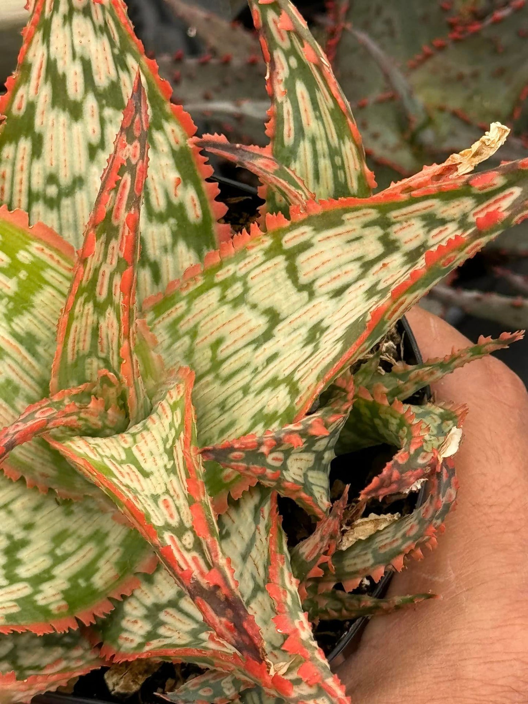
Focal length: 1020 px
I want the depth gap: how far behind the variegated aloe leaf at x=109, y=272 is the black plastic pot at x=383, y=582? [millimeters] Approx. 62 millimetres
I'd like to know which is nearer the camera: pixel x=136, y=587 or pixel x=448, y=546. Pixel x=136, y=587
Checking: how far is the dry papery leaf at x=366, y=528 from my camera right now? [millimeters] Approx. 256 millimetres
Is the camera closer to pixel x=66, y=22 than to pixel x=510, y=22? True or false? True
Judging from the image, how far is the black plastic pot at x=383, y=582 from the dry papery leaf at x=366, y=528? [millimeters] Approx. 15 millimetres
